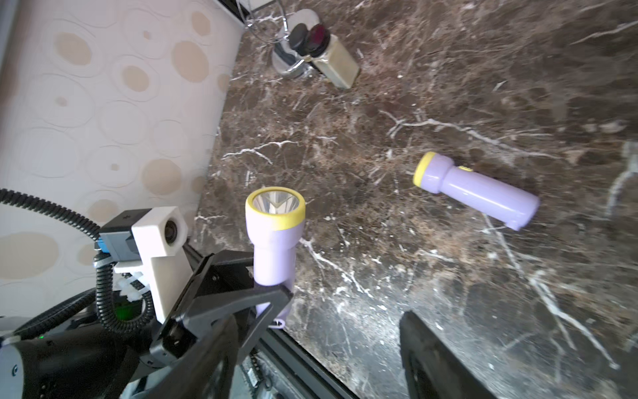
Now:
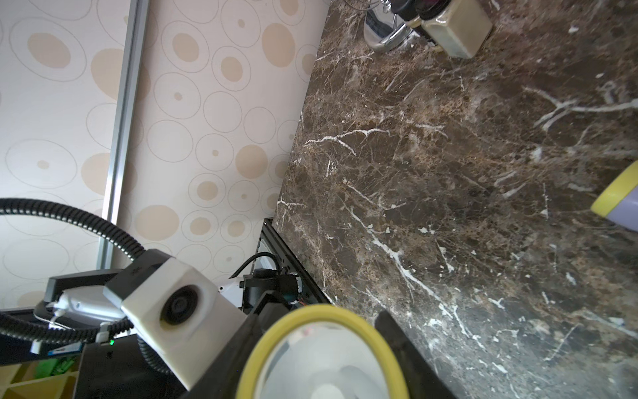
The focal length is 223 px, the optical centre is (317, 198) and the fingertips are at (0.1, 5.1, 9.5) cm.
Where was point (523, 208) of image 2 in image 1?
[385, 190]
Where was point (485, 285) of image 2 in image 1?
[369, 250]
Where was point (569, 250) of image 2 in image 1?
[410, 213]
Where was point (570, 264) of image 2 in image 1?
[411, 222]
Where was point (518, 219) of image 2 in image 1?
[383, 198]
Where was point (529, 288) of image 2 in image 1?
[393, 244]
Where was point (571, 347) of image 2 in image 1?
[416, 276]
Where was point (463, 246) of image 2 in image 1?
[354, 224]
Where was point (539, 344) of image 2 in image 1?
[401, 281]
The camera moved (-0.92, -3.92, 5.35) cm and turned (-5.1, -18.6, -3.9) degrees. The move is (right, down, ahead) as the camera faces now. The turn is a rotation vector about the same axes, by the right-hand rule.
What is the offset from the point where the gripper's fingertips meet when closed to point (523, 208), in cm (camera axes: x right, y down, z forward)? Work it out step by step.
Same point in image 1: (385, 190)
Lens distortion: small
With the camera's turn undone = (385, 190) rotated by (5.1, 18.6, 3.9) degrees = (479, 175)
Shift in x = 479 − 523 = -44 px
Pixels from centre = 479 − 317 = 162 px
Depth = (focal length × move right − pixels from centre × move ahead) / shift = (223 × (-0.92) − 162 × 5.35) / (-44) = (-205.16 − 866.7) / (-44) = -1071.86 / (-44) = 24.4 cm
Right of the camera = (x − centre x) × depth / focal length = (523 − 317) × 24.4 / 223 = 22.5 cm
Down from the camera = (y − centre y) × depth / focal length = (208 − 198) × 24.4 / 223 = 1.1 cm
Offset = (right, down, depth) − fingertips = (22.5, 1.1, 24.4) − (0.1, 5.1, 9.5) = (22.4, -4.0, 14.9) cm
Is that point where the fingertips would close? no
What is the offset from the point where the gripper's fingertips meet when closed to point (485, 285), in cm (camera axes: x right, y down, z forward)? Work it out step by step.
Same point in image 1: (369, 250)
Lens distortion: small
With the camera's turn undone = (369, 250) rotated by (5.1, 18.6, 3.9) degrees = (449, 242)
Shift in y = 242 − 285 = -43 px
Pixels from centre = 242 − 198 = 44 px
Depth = (focal length × move down − pixels from centre × move ahead) / shift = (223 × (-3.92) − 44 × 5.35) / (-43) = (-874.16 − 235.4) / (-43) = -1109.56 / (-43) = 25.8 cm
Right of the camera ≈ 19.4 cm
Down from the camera ≈ 9.4 cm
Offset = (right, down, depth) − fingertips = (19.4, 9.4, 25.8) − (0.1, 5.1, 9.5) = (19.3, 4.3, 16.3) cm
Is that point where the fingertips would close? no
